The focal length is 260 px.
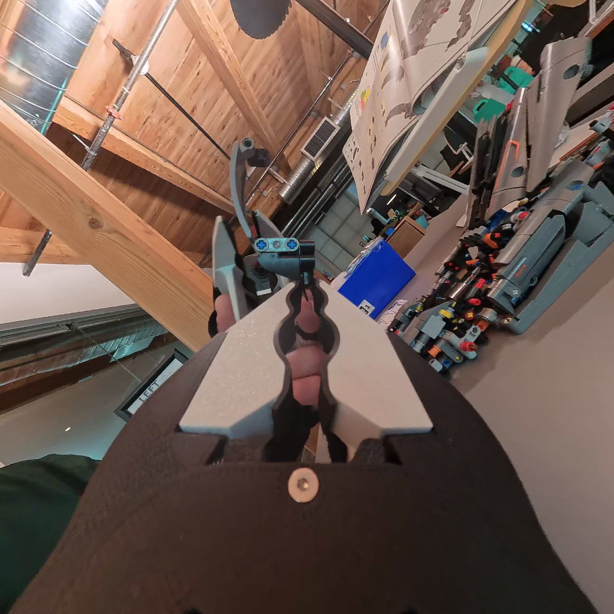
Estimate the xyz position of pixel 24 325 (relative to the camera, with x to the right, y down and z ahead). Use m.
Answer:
(-1.943, 0.127, 1.774)

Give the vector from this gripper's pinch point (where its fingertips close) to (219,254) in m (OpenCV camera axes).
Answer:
(-0.058, -0.020, 0.016)

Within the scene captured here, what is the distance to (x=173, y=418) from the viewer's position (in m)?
0.07

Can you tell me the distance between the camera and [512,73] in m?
2.18

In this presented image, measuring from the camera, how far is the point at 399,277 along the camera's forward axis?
1.779 ft

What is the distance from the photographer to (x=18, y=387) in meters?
2.68

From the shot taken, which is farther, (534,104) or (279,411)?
(534,104)

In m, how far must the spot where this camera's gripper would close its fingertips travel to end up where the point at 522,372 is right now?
0.14

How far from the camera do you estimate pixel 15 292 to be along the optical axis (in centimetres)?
193.6

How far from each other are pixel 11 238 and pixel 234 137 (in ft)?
9.42

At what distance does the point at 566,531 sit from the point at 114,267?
3.417ft

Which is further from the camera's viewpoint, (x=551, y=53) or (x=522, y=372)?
(x=551, y=53)

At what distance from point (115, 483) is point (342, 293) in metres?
0.52

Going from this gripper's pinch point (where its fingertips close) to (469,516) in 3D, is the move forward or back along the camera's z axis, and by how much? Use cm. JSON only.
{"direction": "back", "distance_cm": 10.7}

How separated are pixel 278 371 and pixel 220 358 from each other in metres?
0.02

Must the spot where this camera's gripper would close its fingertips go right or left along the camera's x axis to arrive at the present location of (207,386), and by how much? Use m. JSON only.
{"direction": "left", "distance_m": 0.029}

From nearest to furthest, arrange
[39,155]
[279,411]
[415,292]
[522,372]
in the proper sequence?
[279,411]
[522,372]
[415,292]
[39,155]

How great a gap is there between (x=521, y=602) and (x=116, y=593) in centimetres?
5.9

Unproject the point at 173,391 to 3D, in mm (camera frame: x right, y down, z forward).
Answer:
(-37, 24, 72)

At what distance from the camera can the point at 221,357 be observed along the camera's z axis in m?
0.08

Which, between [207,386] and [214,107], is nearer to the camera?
[207,386]

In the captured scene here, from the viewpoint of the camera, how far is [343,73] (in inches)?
182.64

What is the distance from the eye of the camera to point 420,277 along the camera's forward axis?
1.641 feet

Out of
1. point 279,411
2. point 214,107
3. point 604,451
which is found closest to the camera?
point 279,411

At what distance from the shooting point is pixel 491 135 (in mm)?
236

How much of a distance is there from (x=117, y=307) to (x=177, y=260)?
7.189ft

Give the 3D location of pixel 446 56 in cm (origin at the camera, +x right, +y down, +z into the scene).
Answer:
(17.4, -31.3, 32.1)
